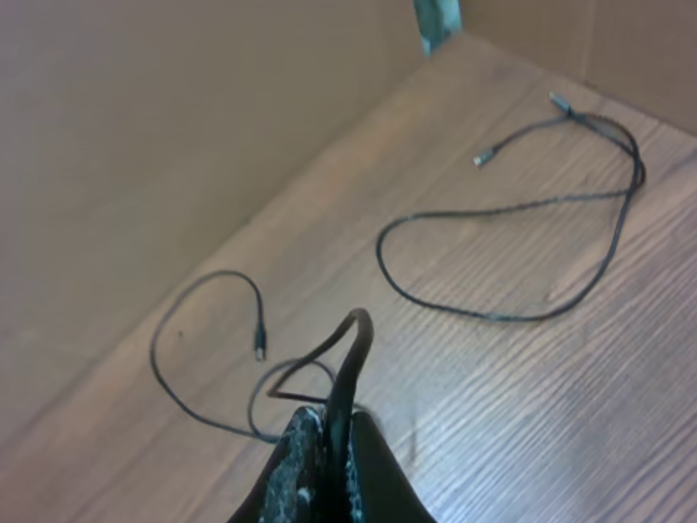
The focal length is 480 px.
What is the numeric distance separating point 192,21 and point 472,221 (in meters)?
0.382

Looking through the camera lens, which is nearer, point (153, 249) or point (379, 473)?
point (379, 473)

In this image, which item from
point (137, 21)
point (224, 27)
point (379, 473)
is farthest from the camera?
point (224, 27)

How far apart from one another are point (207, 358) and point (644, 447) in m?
0.494

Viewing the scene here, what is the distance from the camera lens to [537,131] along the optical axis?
60.6 centimetres

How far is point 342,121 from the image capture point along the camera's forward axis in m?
0.703

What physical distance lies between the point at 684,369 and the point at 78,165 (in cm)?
64.0

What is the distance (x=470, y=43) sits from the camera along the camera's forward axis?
0.706m

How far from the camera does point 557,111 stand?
23.94 inches

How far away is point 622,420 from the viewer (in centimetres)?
44.5

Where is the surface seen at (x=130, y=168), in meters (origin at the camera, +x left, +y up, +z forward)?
(0.250, 0.106, 0.545)

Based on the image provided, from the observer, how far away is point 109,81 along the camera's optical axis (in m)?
0.475

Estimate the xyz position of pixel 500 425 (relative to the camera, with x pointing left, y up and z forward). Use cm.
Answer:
(-15.1, -16.3, 47.7)

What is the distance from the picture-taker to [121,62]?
471 mm

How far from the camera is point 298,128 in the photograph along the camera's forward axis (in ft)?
2.165

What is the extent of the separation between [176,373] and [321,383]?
0.689 feet

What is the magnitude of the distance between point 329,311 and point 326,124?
0.903 ft

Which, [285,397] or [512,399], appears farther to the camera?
[285,397]

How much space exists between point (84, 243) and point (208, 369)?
0.705 ft

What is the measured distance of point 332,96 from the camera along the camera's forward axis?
66.3 cm

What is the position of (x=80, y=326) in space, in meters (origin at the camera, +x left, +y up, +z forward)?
(0.359, -0.087, 0.633)

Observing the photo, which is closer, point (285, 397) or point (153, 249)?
point (285, 397)

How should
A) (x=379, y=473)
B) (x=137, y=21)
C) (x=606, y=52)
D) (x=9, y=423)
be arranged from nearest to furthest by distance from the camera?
(x=379, y=473), (x=137, y=21), (x=606, y=52), (x=9, y=423)
